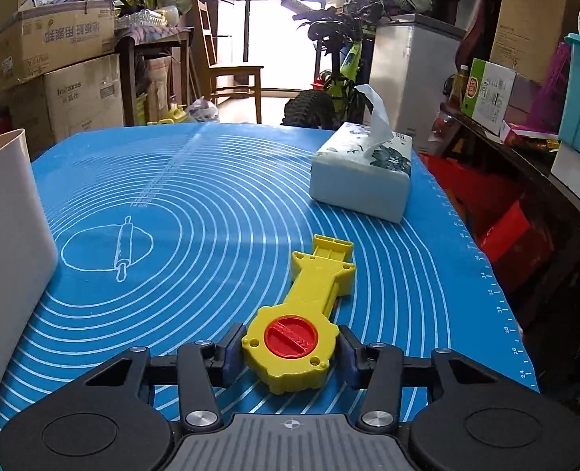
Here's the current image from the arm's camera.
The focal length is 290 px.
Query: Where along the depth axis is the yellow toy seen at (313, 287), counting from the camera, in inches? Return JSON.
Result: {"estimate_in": 5.9}
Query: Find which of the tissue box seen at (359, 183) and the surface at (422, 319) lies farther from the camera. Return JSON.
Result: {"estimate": "tissue box seen at (359, 183)"}
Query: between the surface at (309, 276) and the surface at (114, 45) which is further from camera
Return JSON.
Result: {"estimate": "surface at (114, 45)"}
